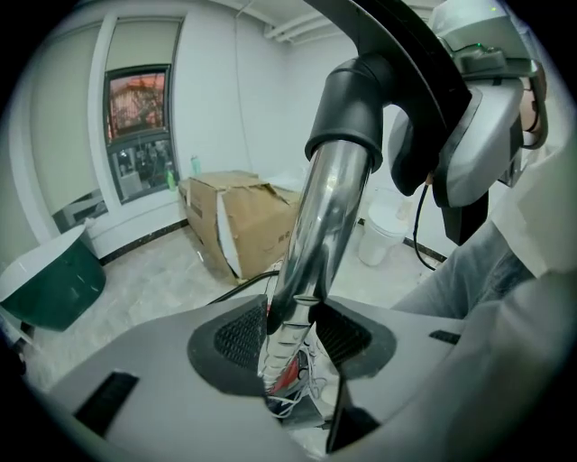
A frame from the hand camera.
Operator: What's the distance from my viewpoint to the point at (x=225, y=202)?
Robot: 586mm
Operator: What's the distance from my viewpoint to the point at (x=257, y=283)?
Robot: 904mm
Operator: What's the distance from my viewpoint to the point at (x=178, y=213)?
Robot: 1293mm
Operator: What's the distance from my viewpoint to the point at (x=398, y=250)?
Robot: 1266mm
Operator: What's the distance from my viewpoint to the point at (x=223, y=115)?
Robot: 1195mm
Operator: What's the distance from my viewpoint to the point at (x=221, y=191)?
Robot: 557mm
